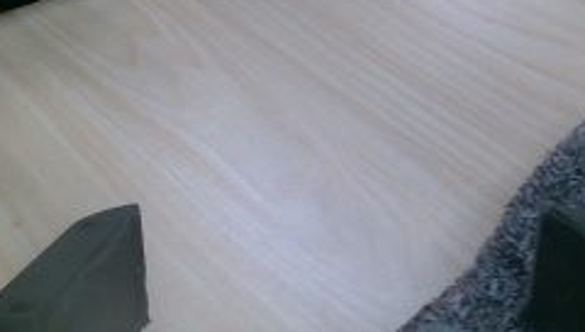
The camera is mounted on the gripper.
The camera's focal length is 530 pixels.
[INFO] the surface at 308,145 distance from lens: 0.23 metres
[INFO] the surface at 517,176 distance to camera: 0.21 metres
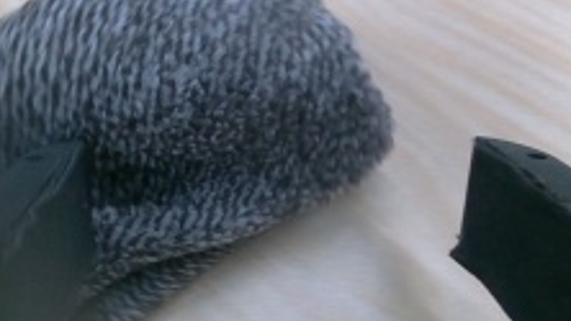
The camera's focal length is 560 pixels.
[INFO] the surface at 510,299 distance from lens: 0.09 metres
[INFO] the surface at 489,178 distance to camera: 0.09 metres
